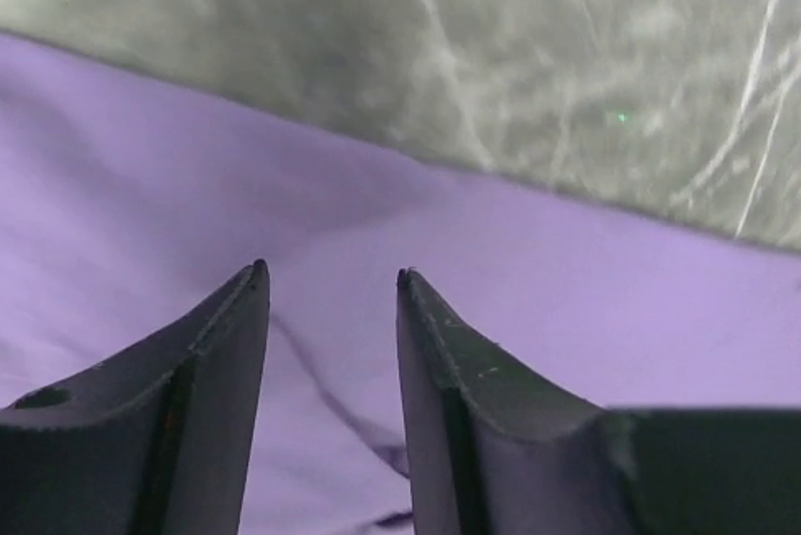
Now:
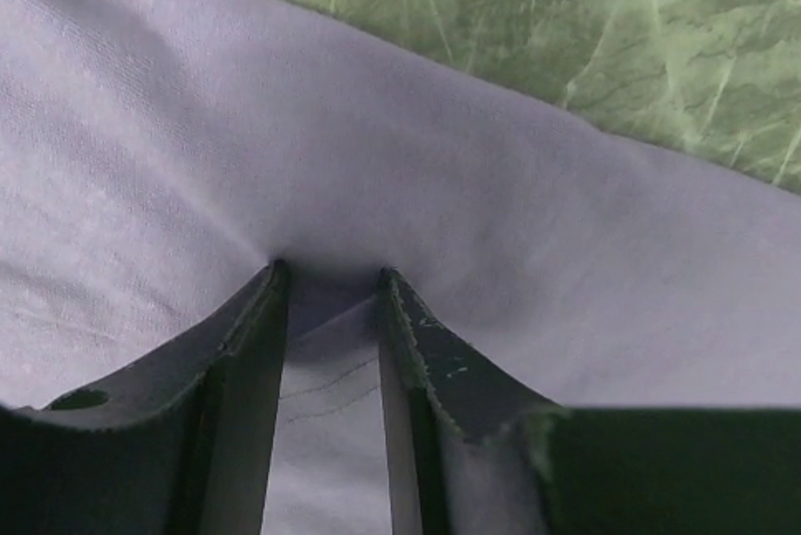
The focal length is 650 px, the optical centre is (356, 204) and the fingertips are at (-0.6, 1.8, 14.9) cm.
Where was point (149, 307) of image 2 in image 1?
[61, 351]
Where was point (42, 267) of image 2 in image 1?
out of view
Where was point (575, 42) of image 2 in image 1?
[394, 98]
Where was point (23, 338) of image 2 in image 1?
out of view
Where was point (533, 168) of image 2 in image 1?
[373, 195]
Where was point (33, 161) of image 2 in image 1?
out of view
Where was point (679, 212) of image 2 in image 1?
[484, 217]
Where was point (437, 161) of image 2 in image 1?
[298, 197]
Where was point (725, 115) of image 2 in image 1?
[507, 142]
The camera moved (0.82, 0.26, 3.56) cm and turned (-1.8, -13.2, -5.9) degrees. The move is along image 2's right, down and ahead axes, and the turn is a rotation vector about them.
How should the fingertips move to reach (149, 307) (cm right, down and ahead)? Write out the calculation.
Match in image 1: (61, 351)
Lens distortion: small
Without the rotation = (61, 351) rotated by (1.8, 13.2, 5.9) degrees = (217, 298)
Shift in x = 217 - 149 = 68 px
Pixels from centre = 217 - 356 = -139 px
Depth = (focal length * move right - pixels from centre * move ahead) / shift = (650 * 0.82 - (-139) * 3.56) / 68 = (533 - (-494.84)) / 68 = 1027.84 / 68 = 15.1 cm
Right of the camera = (x - centre x) * depth / focal length = (149 - 356) * 15.1 / 650 = -4.8 cm
Down from the camera = (y - centre y) * depth / focal length = (307 - 204) * 15.1 / 650 = 2.4 cm
Offset = (right, down, depth) - fingertips = (-4.8, 2.4, 15.1) - (-0.6, 1.8, 14.9) = (-4.2, 0.6, 0.2) cm
Would closing now pinch that exact spot? maybe
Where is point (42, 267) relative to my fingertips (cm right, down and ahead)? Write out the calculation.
Match in image 1: out of view, so can't triangulate
Estimated depth ≈ 14.6 cm
Right of the camera = (x - centre x) * depth / focal length = (42 - 356) * 14.6 / 650 = -7.1 cm
Down from the camera = (y - centre y) * depth / focal length = (267 - 204) * 14.6 / 650 = 1.4 cm
Offset = (right, down, depth) - fingertips = (-7.1, 1.4, 14.6) - (-0.6, 1.8, 14.9) = (-6.5, -0.4, -0.3) cm
Would closing now pinch that exact spot? no
